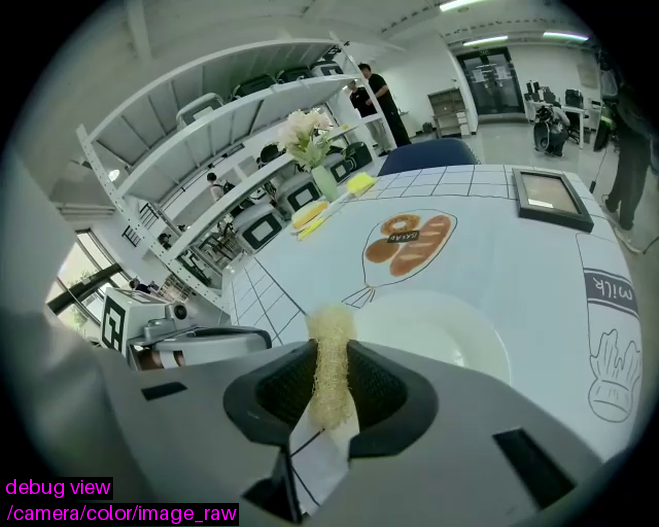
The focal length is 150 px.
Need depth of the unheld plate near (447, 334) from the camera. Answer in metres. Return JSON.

{"answer_m": 0.106}

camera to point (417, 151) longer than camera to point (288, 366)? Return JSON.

{"answer": true}

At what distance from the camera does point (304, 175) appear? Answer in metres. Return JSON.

{"answer_m": 1.043}

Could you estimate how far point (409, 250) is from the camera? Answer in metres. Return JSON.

{"answer_m": 0.195}

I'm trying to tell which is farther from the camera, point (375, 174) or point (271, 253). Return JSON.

{"answer": "point (375, 174)"}

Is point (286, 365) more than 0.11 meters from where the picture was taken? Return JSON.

{"answer": false}

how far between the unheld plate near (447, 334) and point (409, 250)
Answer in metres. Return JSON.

{"answer_m": 0.119}

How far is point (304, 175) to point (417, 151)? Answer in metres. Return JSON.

{"answer_m": 0.874}

